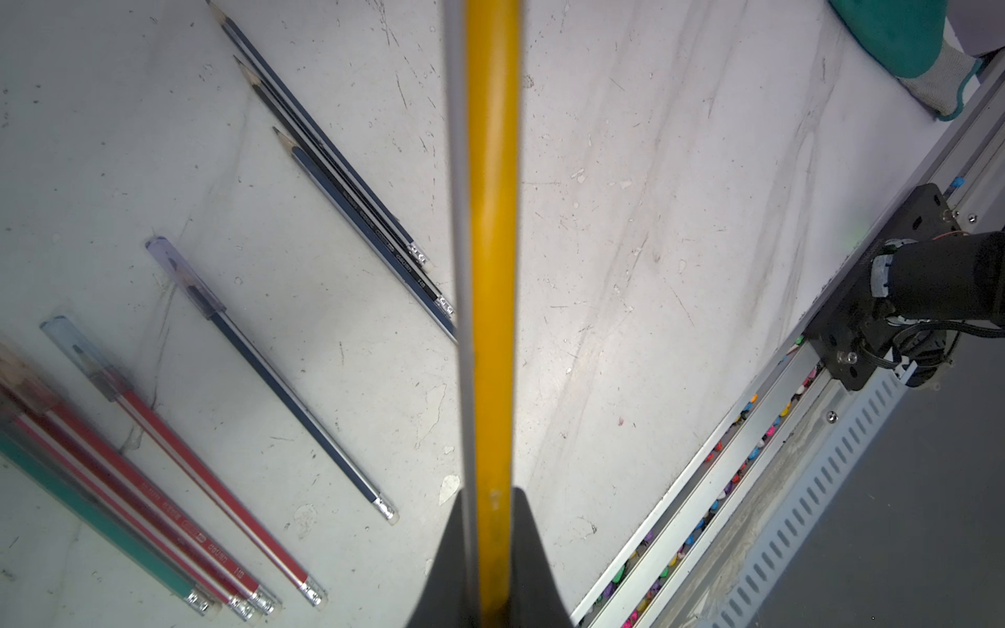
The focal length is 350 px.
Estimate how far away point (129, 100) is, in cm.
18.9
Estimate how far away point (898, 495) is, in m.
0.327
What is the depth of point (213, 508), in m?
0.196
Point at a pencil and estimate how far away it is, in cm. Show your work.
Position in the image: (165, 254)
Opposite edges: (152, 238), (397, 520)
Size in the image = sqrt((397 - 152)**2 + (520 - 238)**2) = 374 px
True size ~ 19.9 cm
Distance = focal length * true size / size in the image = 350 * 19.9 / 374 = 18.6 cm
